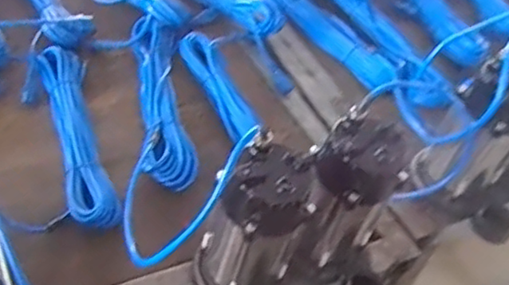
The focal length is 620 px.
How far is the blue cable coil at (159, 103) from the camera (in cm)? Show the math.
Edges: (157, 20), (168, 190)
Actual span ≈ 27.9 cm
Apparent span = √((168 - 157)² + (190 - 20)²) = 170 px
Distance = focal length · actual span / apparent span = 620 · 27.9 / 170 = 101.8 cm
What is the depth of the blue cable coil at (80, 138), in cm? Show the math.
Edges: (50, 45), (99, 228)
Actual span ≈ 29.2 cm
Apparent span = √((99 - 50)² + (228 - 45)²) = 189 px
Distance = focal length · actual span / apparent span = 620 · 29.2 / 189 = 95.8 cm
